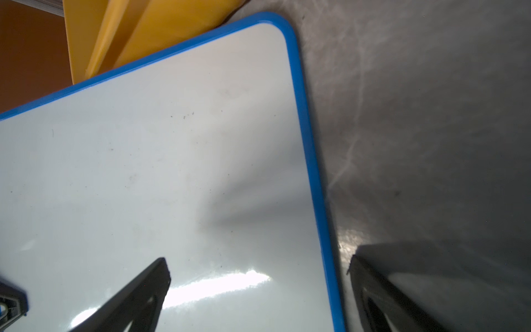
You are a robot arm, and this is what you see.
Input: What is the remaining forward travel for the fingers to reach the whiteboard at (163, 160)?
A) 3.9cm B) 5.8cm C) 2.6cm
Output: B
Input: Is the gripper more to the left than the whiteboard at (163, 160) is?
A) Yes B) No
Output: B
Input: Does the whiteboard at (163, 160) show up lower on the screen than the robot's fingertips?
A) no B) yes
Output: A
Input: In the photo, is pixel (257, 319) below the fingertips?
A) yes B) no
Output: A
